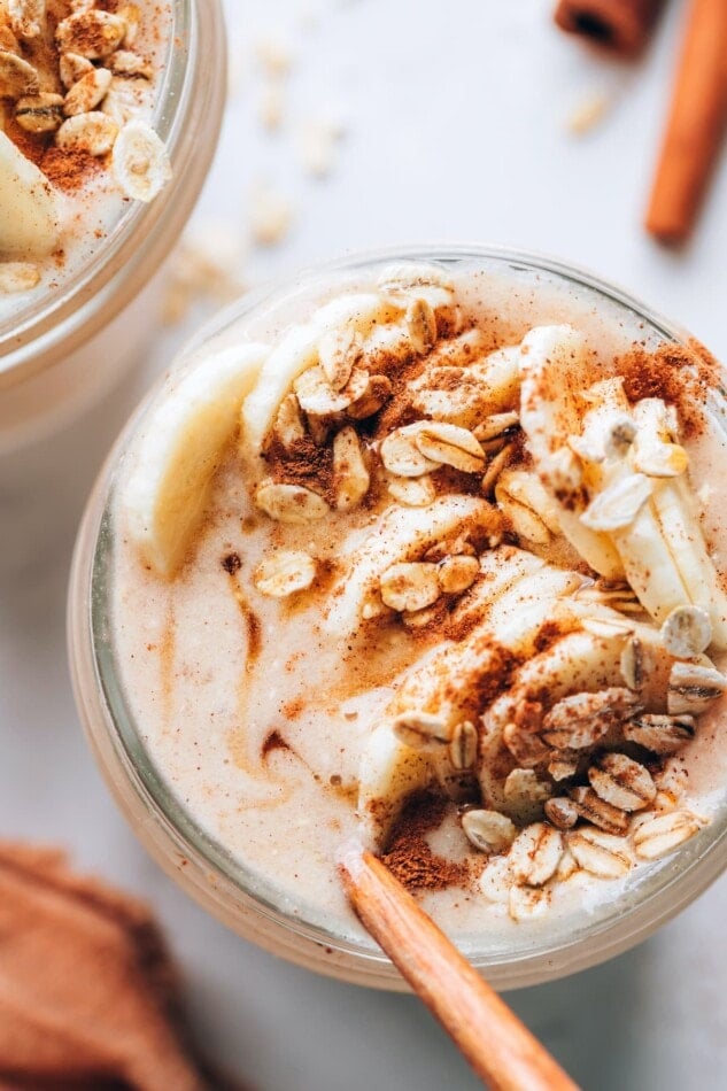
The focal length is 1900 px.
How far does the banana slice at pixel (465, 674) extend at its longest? Looks like 0.033 meters.
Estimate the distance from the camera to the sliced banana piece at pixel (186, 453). 0.209 meters or so.
